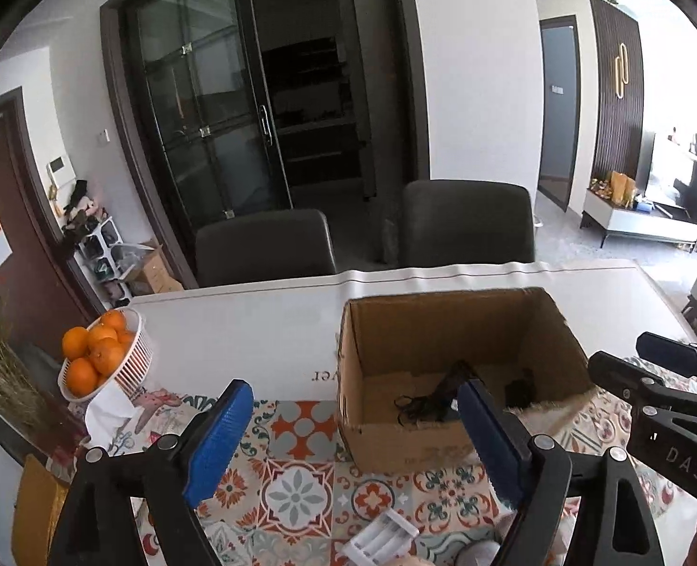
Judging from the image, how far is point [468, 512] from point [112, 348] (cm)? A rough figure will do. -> 59 cm
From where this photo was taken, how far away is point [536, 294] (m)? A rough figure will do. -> 0.29 m
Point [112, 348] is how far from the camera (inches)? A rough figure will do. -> 15 in
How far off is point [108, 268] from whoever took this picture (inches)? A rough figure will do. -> 55 in
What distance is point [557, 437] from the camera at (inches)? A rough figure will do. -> 11 in
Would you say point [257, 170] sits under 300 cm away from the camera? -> Yes
